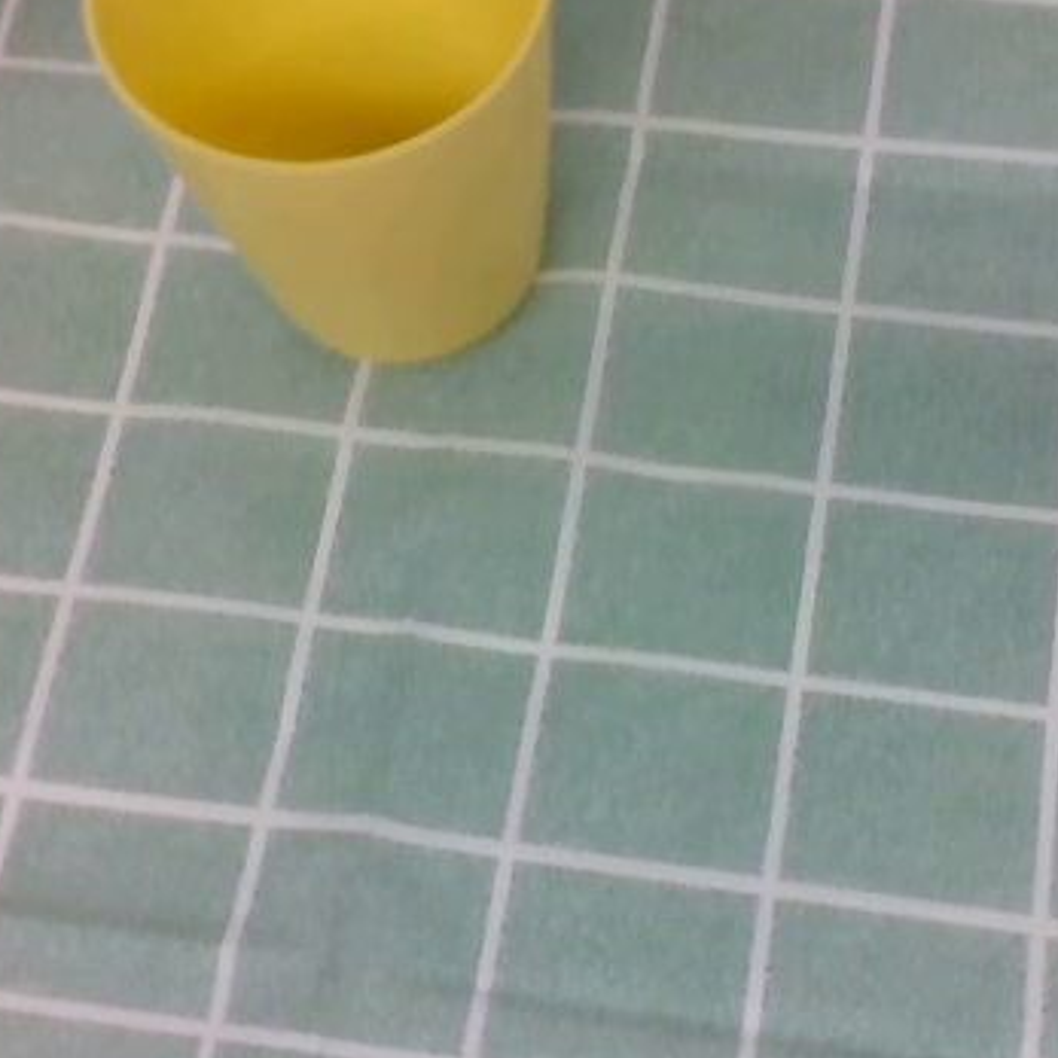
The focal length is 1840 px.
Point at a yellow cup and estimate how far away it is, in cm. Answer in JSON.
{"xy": [321, 35], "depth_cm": 36.8}
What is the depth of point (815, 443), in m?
0.370
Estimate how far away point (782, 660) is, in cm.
35.5
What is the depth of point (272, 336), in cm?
38.2
